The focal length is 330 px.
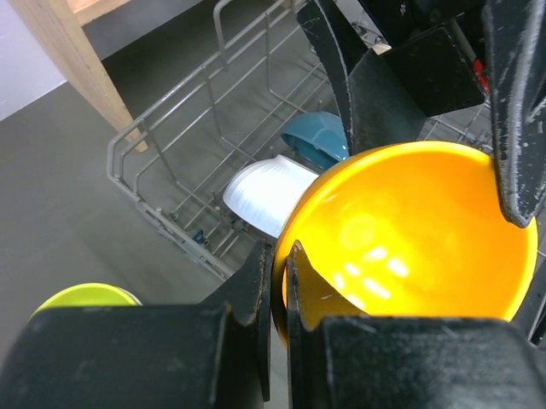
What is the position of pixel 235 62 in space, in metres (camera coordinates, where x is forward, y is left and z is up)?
(0.562, 0.072, 0.241)

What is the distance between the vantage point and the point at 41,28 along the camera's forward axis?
37.7cm

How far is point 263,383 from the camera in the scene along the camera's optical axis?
6.8 centimetres

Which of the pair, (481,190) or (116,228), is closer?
(481,190)

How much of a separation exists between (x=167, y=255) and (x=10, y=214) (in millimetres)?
222

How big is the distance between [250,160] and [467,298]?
36.8 centimetres

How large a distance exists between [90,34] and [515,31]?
1.938 feet

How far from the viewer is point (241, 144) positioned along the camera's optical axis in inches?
19.48

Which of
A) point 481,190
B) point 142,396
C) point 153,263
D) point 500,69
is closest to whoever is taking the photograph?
point 142,396

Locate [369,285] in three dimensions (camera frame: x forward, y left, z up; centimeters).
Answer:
(17.3, -4.8, -4.2)

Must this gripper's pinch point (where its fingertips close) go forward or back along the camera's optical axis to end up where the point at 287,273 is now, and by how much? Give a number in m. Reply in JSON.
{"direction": "back", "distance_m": 0.046}

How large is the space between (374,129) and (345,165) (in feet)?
0.251

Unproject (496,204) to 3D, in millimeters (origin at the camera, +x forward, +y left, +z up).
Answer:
(137, -91, 0)

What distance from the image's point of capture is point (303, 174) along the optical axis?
320mm

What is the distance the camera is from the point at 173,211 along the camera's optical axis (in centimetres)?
44.2

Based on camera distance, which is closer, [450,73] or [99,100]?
[450,73]

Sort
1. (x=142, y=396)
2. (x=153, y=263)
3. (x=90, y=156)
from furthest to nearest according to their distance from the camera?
(x=90, y=156)
(x=153, y=263)
(x=142, y=396)

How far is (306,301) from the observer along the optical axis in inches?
3.15

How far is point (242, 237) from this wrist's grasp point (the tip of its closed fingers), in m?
0.291

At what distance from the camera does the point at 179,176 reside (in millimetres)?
470

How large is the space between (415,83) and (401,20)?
34 mm

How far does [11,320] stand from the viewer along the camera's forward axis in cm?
38.4

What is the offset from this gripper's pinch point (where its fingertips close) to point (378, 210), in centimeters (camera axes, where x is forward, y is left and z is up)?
(1.5, -4.9, 1.7)

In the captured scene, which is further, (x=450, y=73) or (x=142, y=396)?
(x=450, y=73)

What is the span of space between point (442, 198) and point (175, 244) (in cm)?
35.1

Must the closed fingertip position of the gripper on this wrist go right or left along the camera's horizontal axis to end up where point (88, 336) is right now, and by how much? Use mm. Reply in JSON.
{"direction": "left", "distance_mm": 20}

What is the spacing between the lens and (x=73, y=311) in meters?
0.034
